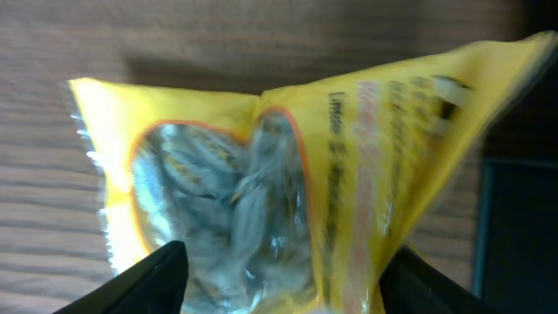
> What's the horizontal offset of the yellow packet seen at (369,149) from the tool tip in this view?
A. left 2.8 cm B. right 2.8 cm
B
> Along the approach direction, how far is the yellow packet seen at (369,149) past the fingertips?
1.0 cm
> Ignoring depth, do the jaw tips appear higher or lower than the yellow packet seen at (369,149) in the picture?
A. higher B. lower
B
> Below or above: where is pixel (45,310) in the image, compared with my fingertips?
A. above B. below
B
